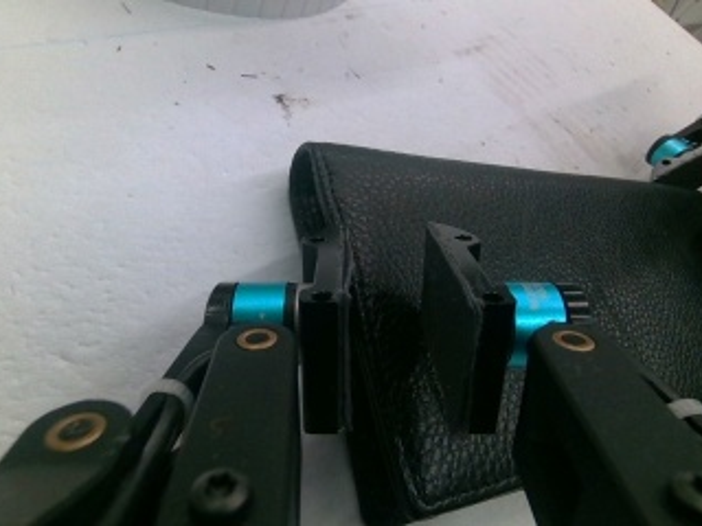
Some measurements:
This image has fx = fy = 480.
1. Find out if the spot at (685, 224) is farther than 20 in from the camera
no
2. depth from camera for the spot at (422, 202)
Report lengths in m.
The camera is 0.133 m from the spot at (422, 202).
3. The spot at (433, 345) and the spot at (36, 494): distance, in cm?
I'd say 7.1 cm.
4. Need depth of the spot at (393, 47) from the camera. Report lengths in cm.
The camera is 21.3 cm from the spot at (393, 47).
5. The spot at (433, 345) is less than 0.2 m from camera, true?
yes
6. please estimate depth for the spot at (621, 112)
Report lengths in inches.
That's 11.3 in.
